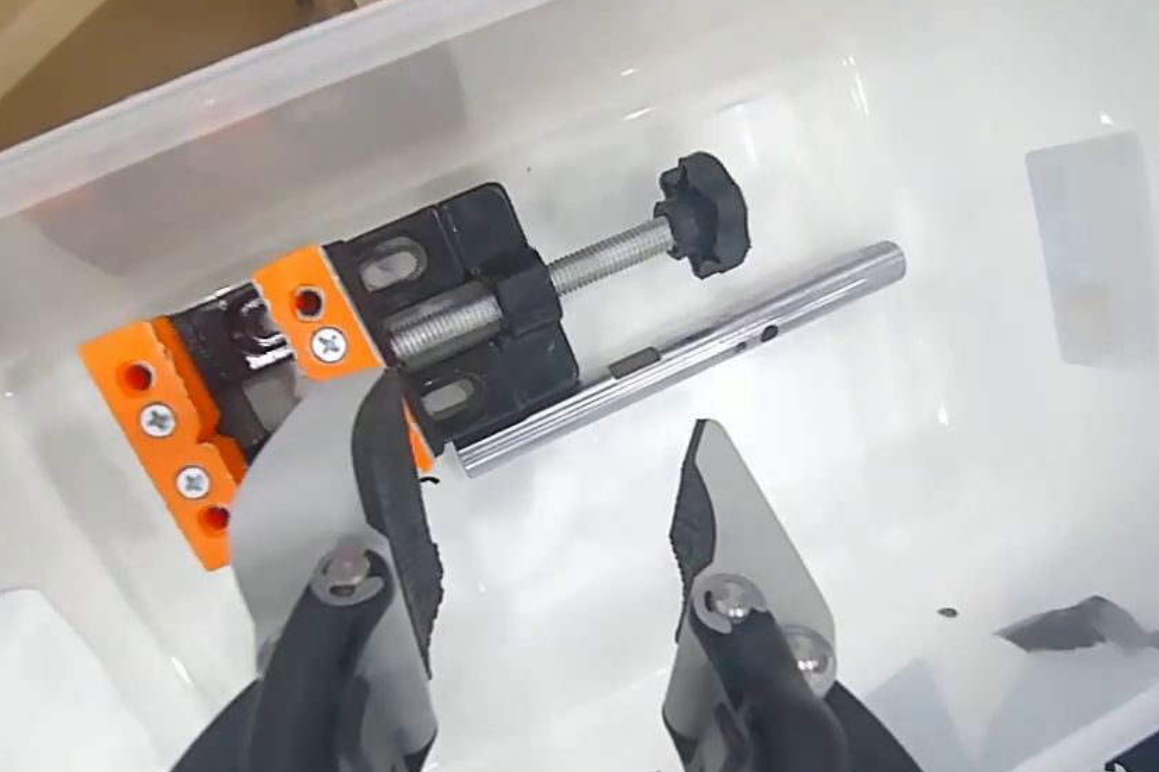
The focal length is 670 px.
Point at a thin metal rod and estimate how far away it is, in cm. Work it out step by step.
Location: (689, 344)
Edge pixels: (463, 458), (903, 254)
Span in the image = sqrt((903 - 463)^2 + (458 - 254)^2) = 485 px
Actual span ≈ 15.4 cm
Distance = focal length * actual span / span in the image = 670 * 15.4 / 485 = 21.3 cm
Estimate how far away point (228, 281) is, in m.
0.18
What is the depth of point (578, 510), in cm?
21.7
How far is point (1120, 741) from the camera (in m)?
0.15
